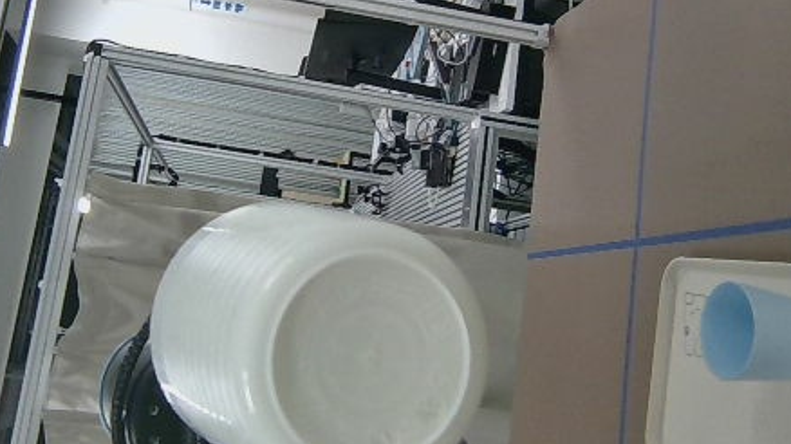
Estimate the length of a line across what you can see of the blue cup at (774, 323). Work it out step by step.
Real size ≈ 6.4 cm
Edges: (774, 293), (774, 379)
Size in the image = 379 - 293 = 86 px
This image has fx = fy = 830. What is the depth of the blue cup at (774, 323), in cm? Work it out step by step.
Distance = focal length × real size / size in the image = 830 × 6.4 / 86 = 61.8 cm
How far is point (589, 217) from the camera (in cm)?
115.8
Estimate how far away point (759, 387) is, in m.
0.72
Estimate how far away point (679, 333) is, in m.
0.87
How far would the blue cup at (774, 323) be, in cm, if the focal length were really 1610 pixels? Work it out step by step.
Distance = focal length × real size / size in the image = 1610 × 6.4 / 86 = 119.8 cm
